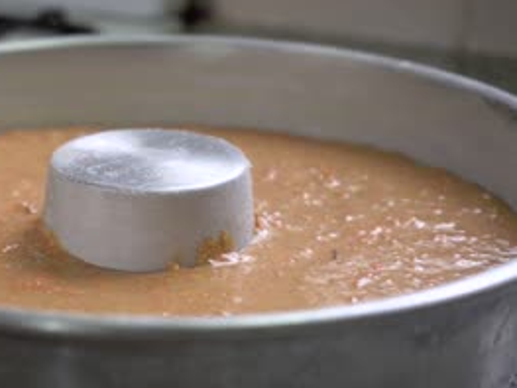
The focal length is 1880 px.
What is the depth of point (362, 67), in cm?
71.2
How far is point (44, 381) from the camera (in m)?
0.53
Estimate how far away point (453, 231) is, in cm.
65.6
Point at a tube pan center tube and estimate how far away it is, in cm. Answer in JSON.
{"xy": [150, 197], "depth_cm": 61.0}
